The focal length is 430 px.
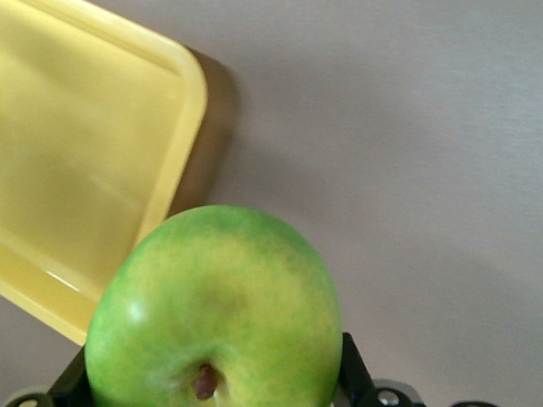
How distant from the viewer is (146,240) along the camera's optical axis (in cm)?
13.2

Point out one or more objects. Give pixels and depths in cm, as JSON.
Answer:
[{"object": "tray", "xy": [183, 101], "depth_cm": 29.9}, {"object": "apple", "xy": [214, 332], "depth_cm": 11.5}]

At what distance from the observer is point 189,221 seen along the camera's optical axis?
0.430 ft

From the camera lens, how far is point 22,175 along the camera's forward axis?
0.362 m

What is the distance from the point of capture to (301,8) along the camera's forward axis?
26.9cm

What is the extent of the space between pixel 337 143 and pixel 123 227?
0.599 ft

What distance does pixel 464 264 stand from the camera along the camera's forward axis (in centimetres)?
28.4

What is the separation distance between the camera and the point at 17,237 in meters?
0.381

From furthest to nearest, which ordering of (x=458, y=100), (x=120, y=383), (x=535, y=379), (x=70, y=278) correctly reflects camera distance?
1. (x=70, y=278)
2. (x=535, y=379)
3. (x=458, y=100)
4. (x=120, y=383)

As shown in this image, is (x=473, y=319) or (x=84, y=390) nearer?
(x=84, y=390)

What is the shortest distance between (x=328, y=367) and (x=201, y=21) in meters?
0.246

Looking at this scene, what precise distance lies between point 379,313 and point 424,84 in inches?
6.21

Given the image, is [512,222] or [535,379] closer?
[512,222]

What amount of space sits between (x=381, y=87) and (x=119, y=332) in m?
0.218

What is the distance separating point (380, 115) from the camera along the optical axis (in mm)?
274

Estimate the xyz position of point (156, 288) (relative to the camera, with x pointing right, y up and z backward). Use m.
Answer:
(-0.031, -0.023, -0.114)

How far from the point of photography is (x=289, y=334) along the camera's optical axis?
0.385ft

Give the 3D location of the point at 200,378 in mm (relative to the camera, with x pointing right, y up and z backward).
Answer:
(-20, -50, -122)
